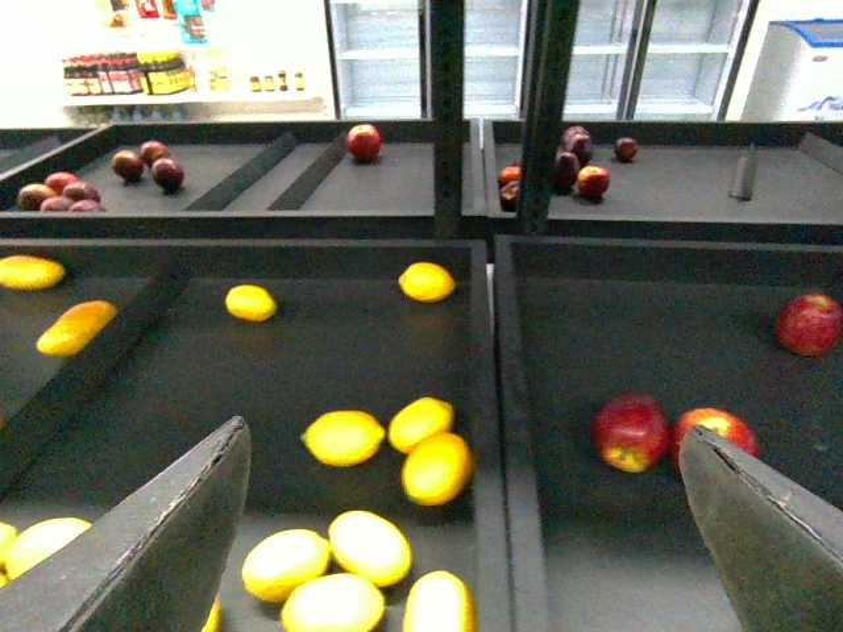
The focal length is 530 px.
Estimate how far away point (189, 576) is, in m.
0.078
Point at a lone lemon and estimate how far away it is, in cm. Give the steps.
Position in the image: (249, 300)
Opposite edges: (224, 302), (277, 302)
Span in the image = 277 - 224 = 53 px
Real span ≈ 8.4 cm
Distance from the camera = focal length · real span / span in the image = 530 · 8.4 / 53 = 84.0 cm
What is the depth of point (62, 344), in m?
0.750
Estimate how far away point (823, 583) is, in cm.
6.9
